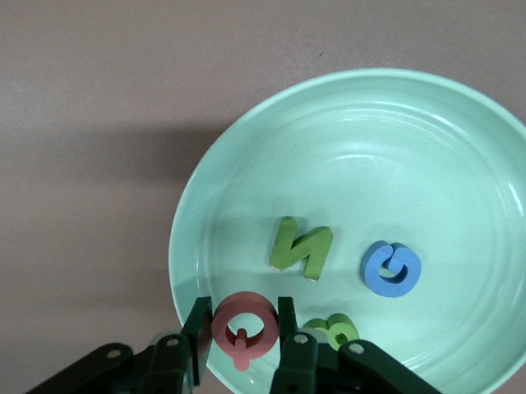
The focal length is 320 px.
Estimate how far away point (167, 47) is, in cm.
16.3
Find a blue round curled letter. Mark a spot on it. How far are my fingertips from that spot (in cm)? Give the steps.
Where the fingertips would meet: at (243, 313), depth: about 16.4 cm
Blue round curled letter: at (395, 258), depth: about 17.2 cm
Forward = object depth - fingertip depth = 17.2 - 16.4 = 0.8 cm
Right of the fingertips: about 8.2 cm
Down from the fingertips: about -2.7 cm
Distance = sqrt(forward^2 + right^2 + down^2) = sqrt(0.8^2 + 8.2^2 + (-2.7)^2) = 8.7 cm
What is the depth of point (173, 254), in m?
0.16
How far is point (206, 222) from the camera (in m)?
0.17
